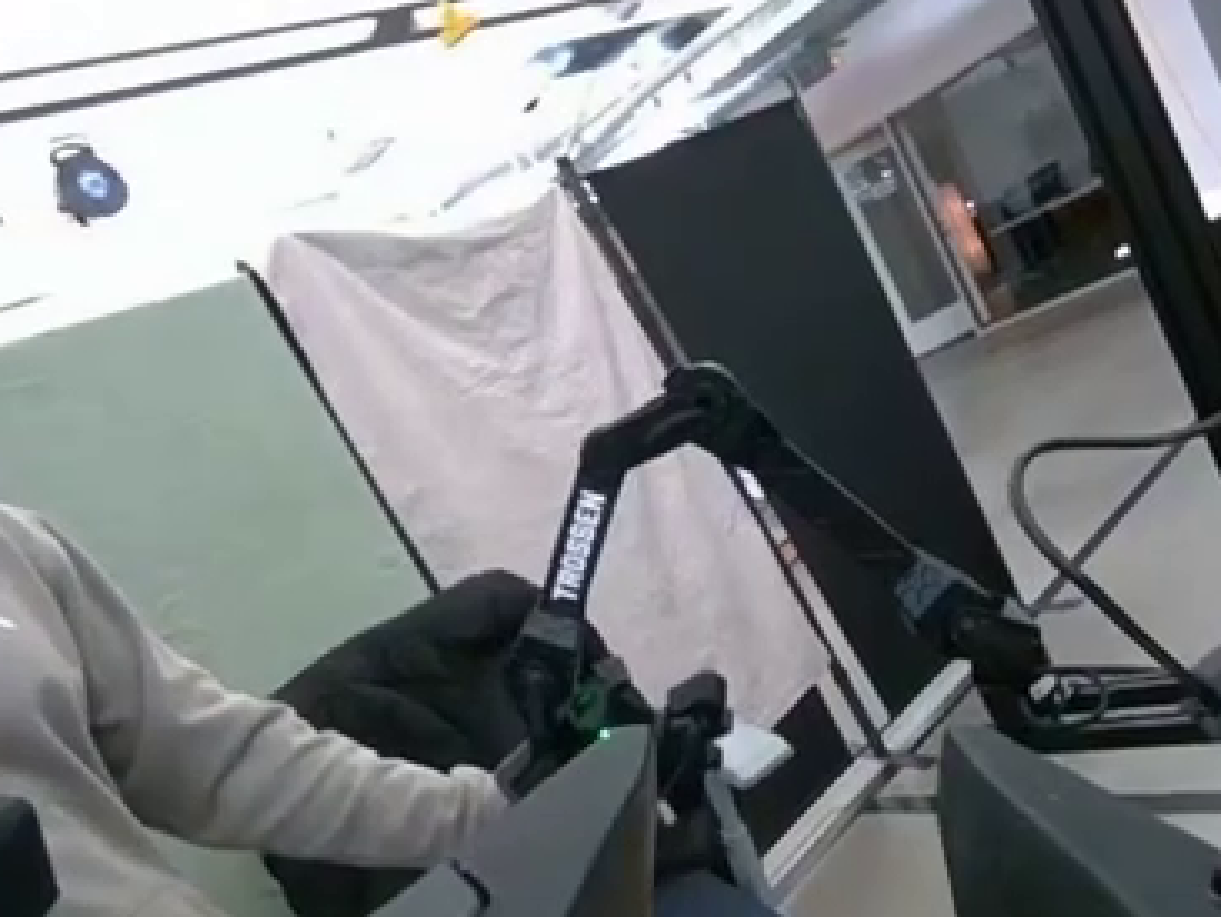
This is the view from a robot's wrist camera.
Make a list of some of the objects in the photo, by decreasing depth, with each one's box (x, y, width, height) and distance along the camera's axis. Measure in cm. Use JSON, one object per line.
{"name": "black fabric panel", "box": [590, 103, 424, 611], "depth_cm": 293.9}
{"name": "black fabric panel", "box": [737, 690, 117, 164], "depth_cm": 276.4}
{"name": "round black light", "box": [50, 140, 80, 83], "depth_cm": 241.0}
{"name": "white fabric backdrop", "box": [267, 190, 560, 534], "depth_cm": 238.0}

